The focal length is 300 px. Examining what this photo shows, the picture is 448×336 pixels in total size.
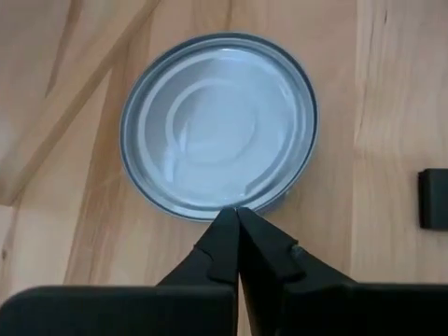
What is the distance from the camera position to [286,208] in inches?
5.77

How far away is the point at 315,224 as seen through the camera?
0.142 metres

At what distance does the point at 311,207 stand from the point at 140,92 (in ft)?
0.308

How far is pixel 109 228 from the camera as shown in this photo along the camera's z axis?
6.33 inches

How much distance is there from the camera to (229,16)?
183 millimetres

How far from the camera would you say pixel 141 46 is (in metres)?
0.190

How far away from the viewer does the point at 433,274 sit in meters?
0.128

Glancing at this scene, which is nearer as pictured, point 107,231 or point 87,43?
point 107,231

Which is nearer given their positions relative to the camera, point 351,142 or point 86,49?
point 351,142

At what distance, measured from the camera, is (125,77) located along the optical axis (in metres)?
0.186

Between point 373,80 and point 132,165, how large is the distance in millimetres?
124

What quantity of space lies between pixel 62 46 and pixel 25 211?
115 millimetres

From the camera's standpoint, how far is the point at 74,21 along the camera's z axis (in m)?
0.207

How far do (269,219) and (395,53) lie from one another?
105 mm

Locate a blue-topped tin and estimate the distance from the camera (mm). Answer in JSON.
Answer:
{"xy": [220, 126], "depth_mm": 127}

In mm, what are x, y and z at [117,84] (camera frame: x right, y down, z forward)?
(-66, -52, 186)

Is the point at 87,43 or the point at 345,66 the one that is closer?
the point at 345,66

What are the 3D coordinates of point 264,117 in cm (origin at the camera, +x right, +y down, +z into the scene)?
(1.6, -2.0, 12.5)
